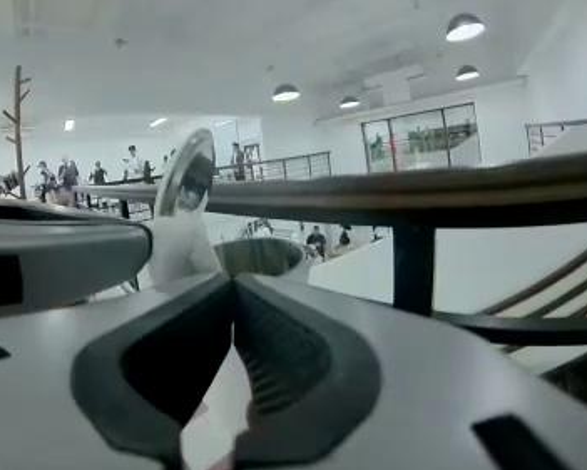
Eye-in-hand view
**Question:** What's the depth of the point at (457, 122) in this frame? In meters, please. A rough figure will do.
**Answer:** The camera is separated from the point at (457, 122) by 5.25 meters.

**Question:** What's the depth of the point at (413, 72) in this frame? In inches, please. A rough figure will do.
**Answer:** From the lens, the point at (413, 72) is about 187 inches away.

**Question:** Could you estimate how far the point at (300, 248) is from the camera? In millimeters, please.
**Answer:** The point at (300, 248) has a depth from the camera of 289 millimeters.

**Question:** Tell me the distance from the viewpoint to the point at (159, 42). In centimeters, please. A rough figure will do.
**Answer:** The estimated depth of the point at (159, 42) from the camera is 301 centimeters.

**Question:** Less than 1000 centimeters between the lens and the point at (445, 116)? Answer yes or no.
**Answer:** Yes.

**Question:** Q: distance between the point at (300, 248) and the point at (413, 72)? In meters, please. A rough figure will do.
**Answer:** The 3D distance between the point at (300, 248) and the point at (413, 72) comes to 6.27 meters.

